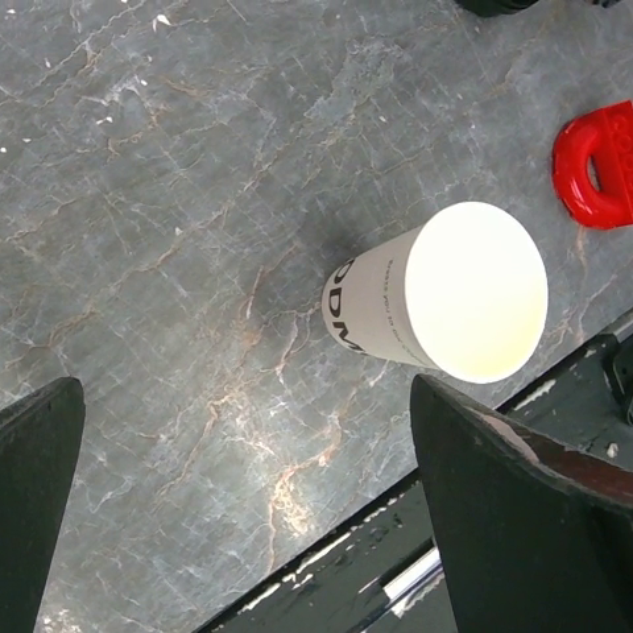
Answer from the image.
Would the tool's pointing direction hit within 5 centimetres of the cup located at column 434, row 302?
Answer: Nope
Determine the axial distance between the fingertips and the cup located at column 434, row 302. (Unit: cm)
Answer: About 9.6 centimetres
